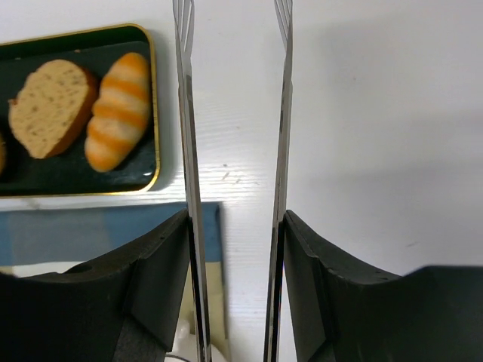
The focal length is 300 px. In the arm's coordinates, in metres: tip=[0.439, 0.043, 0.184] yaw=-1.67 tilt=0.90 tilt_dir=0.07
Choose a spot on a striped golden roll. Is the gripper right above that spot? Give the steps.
Striped golden roll: pixel (118, 109)
Going straight down, the gripper lands at: (276, 198)
Offset right in the picture ≈ -0.158 m
Offset up in the picture ≈ 0.090 m
Picture right, in the arm's axes = (cos(yaw), sin(yaw)) = (cos(-1.67), sin(-1.67)) = (-0.099, -0.995)
Picture up, in the arm's axes = (-sin(yaw), cos(yaw)) = (0.995, -0.099)
Move = offset right × picture right + offset up × picture up = -0.158 × (-0.099, -0.995) + 0.090 × (0.995, -0.099) = (0.105, 0.148) m
Goal = tip + move = (0.439, 0.043) + (0.105, 0.148) = (0.544, 0.191) m
Length of the move = √(0.105² + 0.148²) = 0.181 m
Lined up (within 0.02 m)? 0.181 ≥ 0.02, so no
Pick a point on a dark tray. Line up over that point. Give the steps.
Dark tray: pixel (76, 177)
Going straight down, the gripper lands at: (276, 198)
Offset right in the picture ≈ -0.236 m
Offset up in the picture ≈ 0.021 m
Picture right, in the arm's axes = (cos(yaw), sin(yaw)) = (cos(-1.67), sin(-1.67)) = (-0.099, -0.995)
Picture up, in the arm's axes = (-sin(yaw), cos(yaw)) = (0.995, -0.099)
Move = offset right × picture right + offset up × picture up = -0.236 × (-0.099, -0.995) + 0.021 × (0.995, -0.099) = (0.044, 0.233) m
Goal = tip + move = (0.439, 0.043) + (0.044, 0.233) = (0.483, 0.276) m
Length of the move = √(0.044² + 0.233²) = 0.237 m
Lined up before the move (within 0.02 m)? 0.237 ≥ 0.02, so no
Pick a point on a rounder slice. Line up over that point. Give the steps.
Rounder slice: pixel (52, 108)
Going straight down, the gripper lands at: (276, 198)
Offset right in the picture ≈ -0.249 m
Offset up in the picture ≈ 0.099 m
Picture right, in the arm's axes = (cos(yaw), sin(yaw)) = (cos(-1.67), sin(-1.67)) = (-0.099, -0.995)
Picture up, in the arm's axes = (-sin(yaw), cos(yaw)) = (0.995, -0.099)
Move = offset right × picture right + offset up × picture up = -0.249 × (-0.099, -0.995) + 0.099 × (0.995, -0.099) = (0.123, 0.238) m
Goal = tip + move = (0.439, 0.043) + (0.123, 0.238) = (0.562, 0.281) m
Length of the move = √(0.123² + 0.238²) = 0.268 m
Lined up before the move (within 0.02 m)? 0.268 ≥ 0.02, so no
